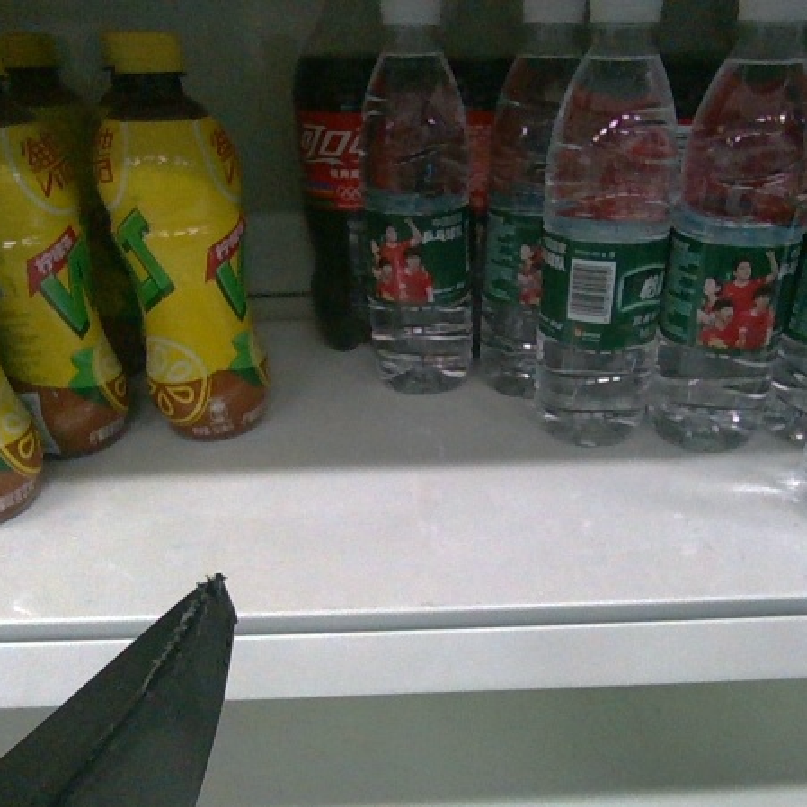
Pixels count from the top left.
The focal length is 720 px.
(1) For this frame, decide whether the end effector is aligned with the dark cola bottle located at (342, 49) to within 40 mm.
Solution: no
(2) distance camera the dark cola bottle located at (342, 49)
In millimetres, please. Reply in plain English.
Solution: Maybe 435 mm.
(3) closer to the fingers: the green label located at (601, 286) or the white shelf board
Reply in plain English.
Solution: The nearer one: the white shelf board.
